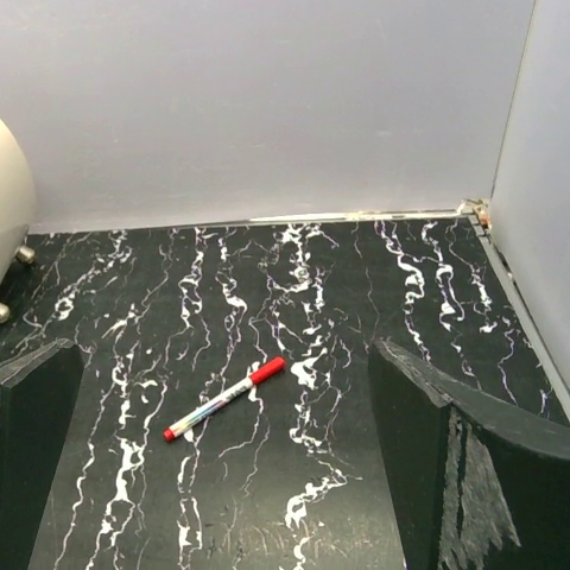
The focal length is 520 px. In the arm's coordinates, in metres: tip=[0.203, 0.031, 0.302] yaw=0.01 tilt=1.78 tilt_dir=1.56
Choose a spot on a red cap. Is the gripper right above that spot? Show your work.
Red cap: pixel (277, 362)
Going straight down, the gripper lands: below the image
Offset right in the image ≈ 0.014 m
Offset up in the image ≈ 0.267 m
Image right, in the arm's axes = (cos(yaw), sin(yaw)) = (cos(0.01), sin(0.01)) = (1.000, 0.010)
Image up, in the arm's axes = (-sin(yaw), cos(yaw)) = (-0.010, 1.000)
Move = offset right × image right + offset up × image up = 0.014 × (1.000, 0.010) + 0.267 × (-0.010, 1.000) = (0.011, 0.267) m
New position = tip + move = (0.203, 0.031) + (0.011, 0.267) = (0.214, 0.298) m
Length of the move = √(0.011² + 0.267²) = 0.267 m
Lined up (within 0.02 m)? 0.267 ≥ 0.02, so no
